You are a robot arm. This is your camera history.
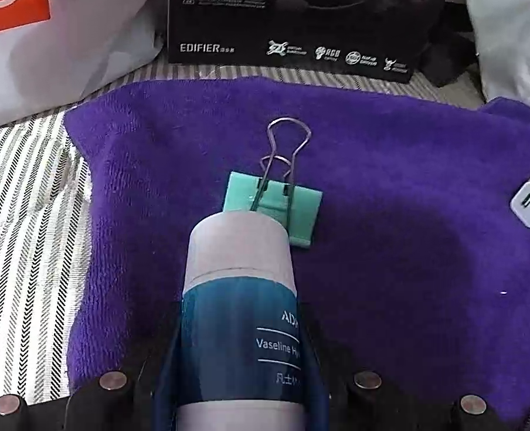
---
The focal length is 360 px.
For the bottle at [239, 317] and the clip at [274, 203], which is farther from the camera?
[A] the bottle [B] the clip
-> B
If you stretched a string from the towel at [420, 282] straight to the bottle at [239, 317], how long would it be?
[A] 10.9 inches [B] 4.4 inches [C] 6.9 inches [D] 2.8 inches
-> B
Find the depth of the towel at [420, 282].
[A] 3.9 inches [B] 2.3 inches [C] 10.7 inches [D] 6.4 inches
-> D
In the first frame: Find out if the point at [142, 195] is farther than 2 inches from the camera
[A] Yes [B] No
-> A
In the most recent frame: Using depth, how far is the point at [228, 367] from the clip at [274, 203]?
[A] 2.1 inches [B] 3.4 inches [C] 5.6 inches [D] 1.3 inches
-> B
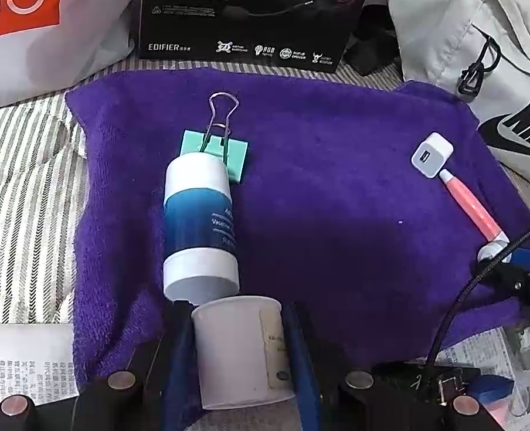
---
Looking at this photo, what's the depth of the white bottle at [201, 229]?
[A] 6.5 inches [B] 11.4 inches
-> A
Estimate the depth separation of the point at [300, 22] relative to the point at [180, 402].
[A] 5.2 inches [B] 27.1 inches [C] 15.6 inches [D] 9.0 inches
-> D
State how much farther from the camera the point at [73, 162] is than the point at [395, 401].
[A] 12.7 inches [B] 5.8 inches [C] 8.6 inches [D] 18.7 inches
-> B
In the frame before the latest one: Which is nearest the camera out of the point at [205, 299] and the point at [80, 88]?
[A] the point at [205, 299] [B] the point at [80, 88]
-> A
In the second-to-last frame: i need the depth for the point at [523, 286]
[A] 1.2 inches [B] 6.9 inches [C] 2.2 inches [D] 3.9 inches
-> B
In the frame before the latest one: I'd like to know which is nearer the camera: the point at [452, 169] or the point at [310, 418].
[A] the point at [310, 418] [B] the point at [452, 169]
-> A
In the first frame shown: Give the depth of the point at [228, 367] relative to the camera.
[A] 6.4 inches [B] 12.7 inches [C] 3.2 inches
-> C
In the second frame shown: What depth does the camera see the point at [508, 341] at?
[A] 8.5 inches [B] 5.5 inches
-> A
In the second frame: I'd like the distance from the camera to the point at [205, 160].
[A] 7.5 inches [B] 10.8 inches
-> A
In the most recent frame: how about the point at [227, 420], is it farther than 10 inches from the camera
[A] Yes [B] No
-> B
